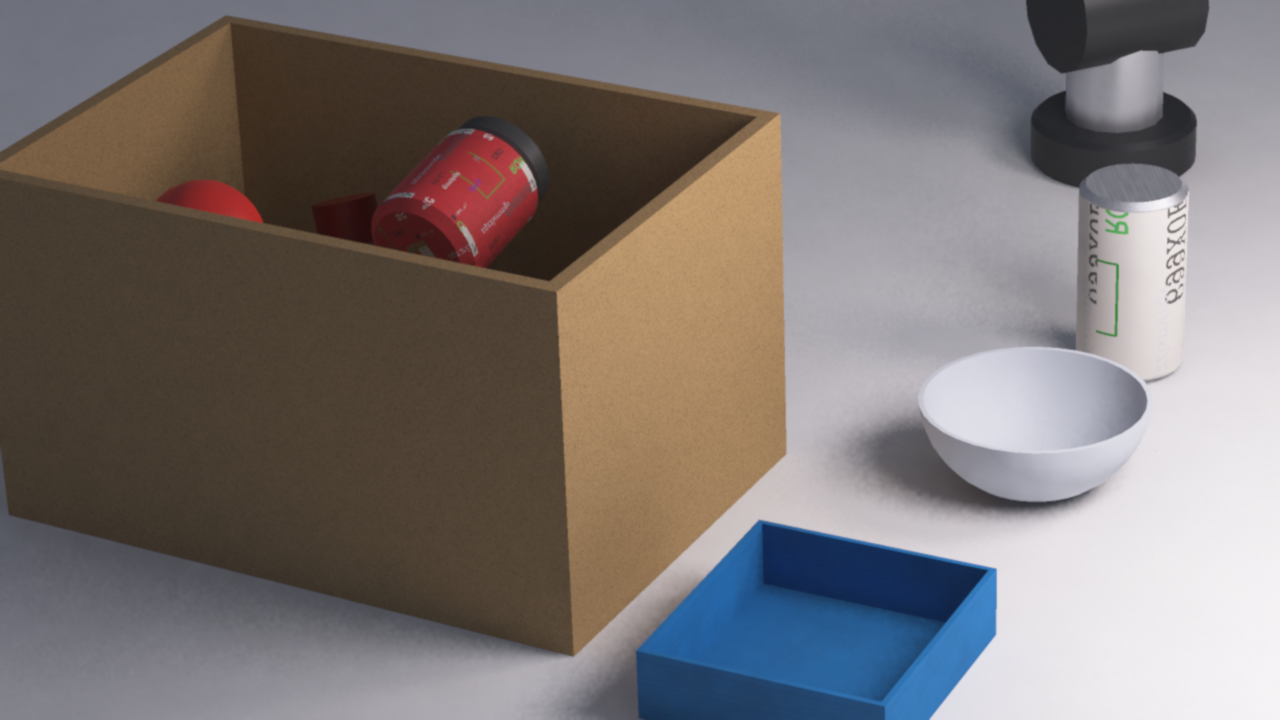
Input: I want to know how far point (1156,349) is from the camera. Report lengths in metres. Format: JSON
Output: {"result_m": 2.39}
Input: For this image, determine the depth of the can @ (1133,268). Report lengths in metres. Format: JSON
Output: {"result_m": 2.37}
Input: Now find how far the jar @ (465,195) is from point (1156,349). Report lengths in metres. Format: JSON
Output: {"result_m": 0.46}
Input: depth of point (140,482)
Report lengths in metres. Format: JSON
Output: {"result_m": 2.24}
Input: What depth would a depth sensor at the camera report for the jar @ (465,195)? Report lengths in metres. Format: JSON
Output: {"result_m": 2.22}
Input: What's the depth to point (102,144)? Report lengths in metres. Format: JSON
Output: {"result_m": 2.30}
